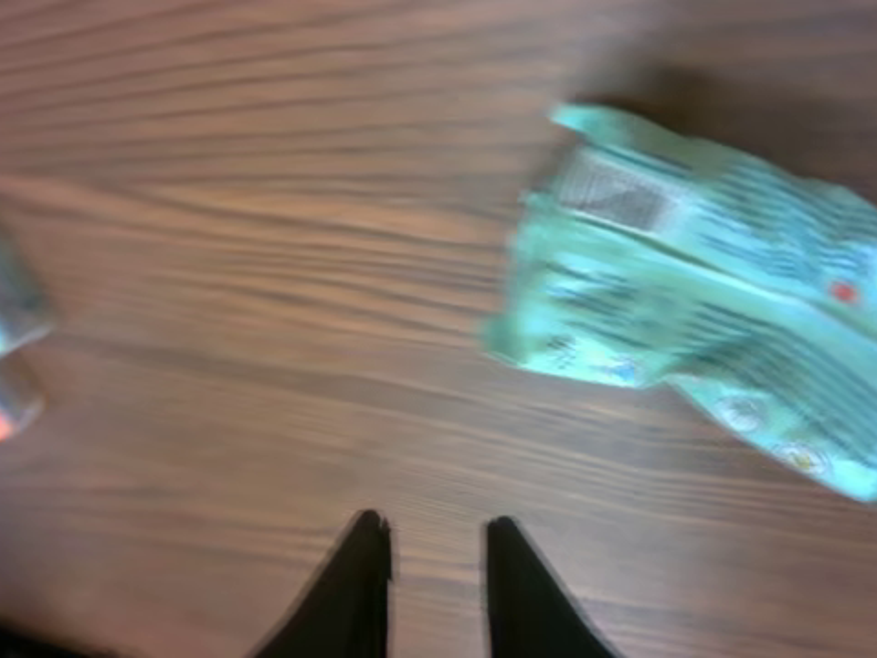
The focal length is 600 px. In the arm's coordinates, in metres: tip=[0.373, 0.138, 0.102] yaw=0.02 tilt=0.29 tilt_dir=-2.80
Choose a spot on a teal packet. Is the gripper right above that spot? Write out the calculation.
Teal packet: pixel (717, 280)
Where the gripper would land: (539, 306)
Error right in the picture: about 0.043 m
Error up in the picture: about 0.013 m
Picture right, in the arm's axes = (cos(yaw), sin(yaw)) = (cos(0.02), sin(0.02)) = (1.000, 0.020)
Picture up, in the arm's axes = (-sin(yaw), cos(yaw)) = (-0.020, 1.000)
Move = error right * picture right + error up * picture up = 0.043 * (1.000, 0.020) + 0.013 * (-0.020, 1.000) = (0.043, 0.014) m
Goal = tip + move = (0.373, 0.138) + (0.043, 0.014) = (0.416, 0.152) m
Distance to move = sqrt(0.043^2 + 0.014^2) = 0.045 m
Lined up (within 0.02 m)? 0.045 >= 0.02, so no
